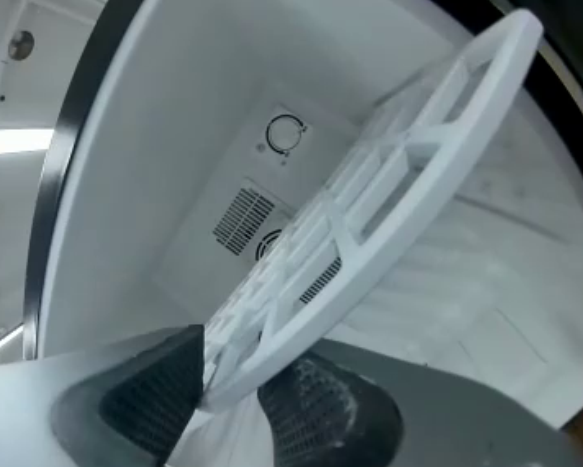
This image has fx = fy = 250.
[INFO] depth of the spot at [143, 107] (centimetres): 9.8
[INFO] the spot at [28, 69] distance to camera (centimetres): 103.4
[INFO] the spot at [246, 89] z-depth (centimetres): 19.9
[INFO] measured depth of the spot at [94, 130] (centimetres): 8.0
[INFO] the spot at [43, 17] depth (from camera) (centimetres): 85.2
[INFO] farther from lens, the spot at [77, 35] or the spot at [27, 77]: spot at [77, 35]
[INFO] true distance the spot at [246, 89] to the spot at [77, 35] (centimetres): 263.7
